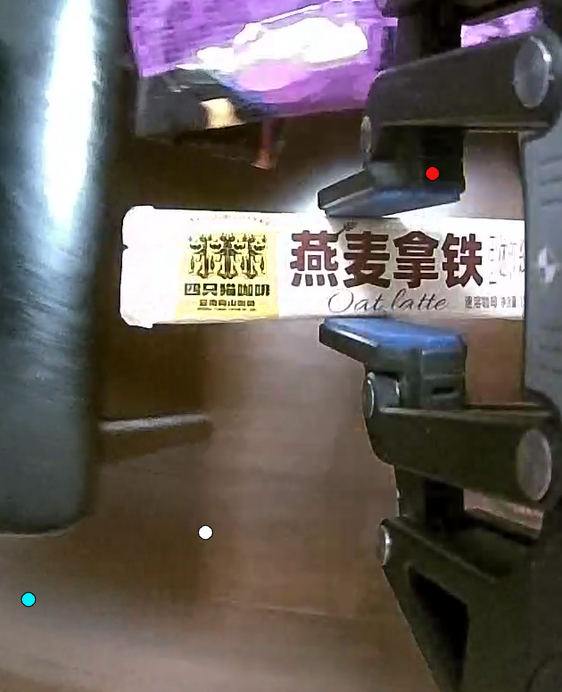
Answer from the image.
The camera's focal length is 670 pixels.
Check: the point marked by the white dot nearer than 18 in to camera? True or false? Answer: false
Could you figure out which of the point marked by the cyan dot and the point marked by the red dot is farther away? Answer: The farther one is the point marked by the cyan dot.
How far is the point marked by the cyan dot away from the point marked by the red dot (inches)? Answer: Around 33.3 in.
